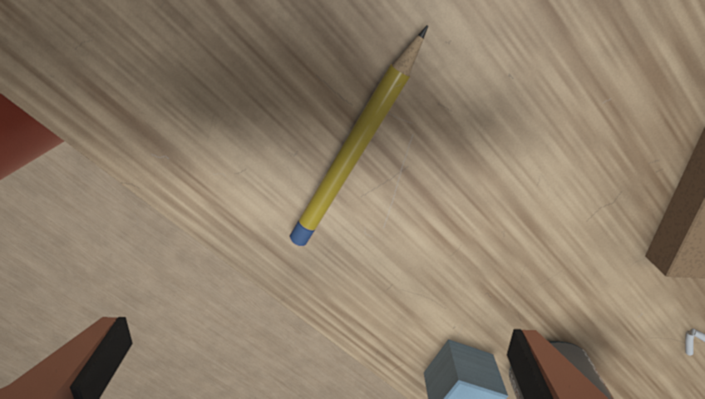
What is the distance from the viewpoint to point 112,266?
1123 mm

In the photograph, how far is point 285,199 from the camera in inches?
9.23

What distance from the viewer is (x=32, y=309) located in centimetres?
119.2

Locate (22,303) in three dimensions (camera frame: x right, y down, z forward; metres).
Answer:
(-0.898, 0.284, 1.182)

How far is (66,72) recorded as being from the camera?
7.99 inches

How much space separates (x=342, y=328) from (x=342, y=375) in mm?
1127

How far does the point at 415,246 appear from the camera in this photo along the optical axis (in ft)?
0.816

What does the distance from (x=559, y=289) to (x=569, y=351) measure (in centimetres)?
4.2

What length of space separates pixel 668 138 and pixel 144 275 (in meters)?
1.179

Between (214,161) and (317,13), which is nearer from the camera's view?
(317,13)

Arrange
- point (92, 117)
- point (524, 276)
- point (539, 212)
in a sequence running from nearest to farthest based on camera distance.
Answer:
point (92, 117), point (539, 212), point (524, 276)

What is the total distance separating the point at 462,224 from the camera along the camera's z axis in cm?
24.2

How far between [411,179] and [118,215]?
1.017 metres

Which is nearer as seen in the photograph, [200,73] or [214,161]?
[200,73]

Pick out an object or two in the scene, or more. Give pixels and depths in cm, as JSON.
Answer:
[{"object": "pen", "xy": [357, 141], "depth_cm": 20.8}, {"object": "block", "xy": [464, 374], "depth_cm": 25.9}]

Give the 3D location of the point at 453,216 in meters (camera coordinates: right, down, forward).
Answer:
(0.056, 0.009, 0.239)

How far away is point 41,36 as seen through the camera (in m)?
0.196

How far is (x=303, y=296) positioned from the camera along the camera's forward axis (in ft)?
0.873
